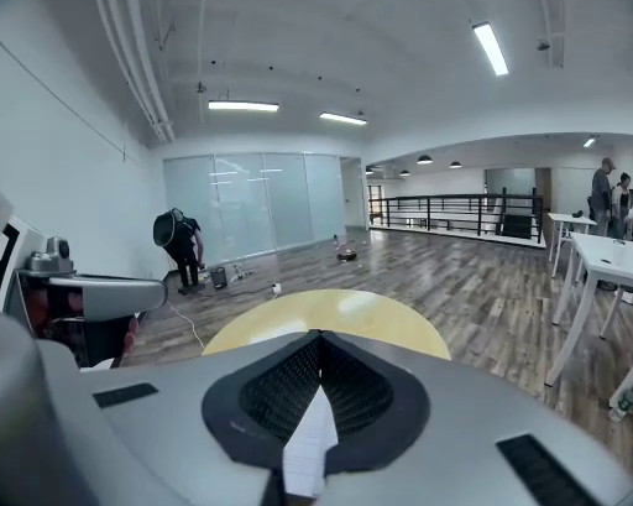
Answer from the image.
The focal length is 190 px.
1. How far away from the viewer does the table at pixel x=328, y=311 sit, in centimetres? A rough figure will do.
approx. 58 cm
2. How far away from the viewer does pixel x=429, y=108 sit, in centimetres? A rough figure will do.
approx. 322 cm
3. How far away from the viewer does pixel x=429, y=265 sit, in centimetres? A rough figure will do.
approx. 253 cm
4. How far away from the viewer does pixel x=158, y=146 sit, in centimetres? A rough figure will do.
approx. 275 cm
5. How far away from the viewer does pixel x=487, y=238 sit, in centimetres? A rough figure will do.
approx. 315 cm
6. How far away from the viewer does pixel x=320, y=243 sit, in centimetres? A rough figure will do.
approx. 487 cm
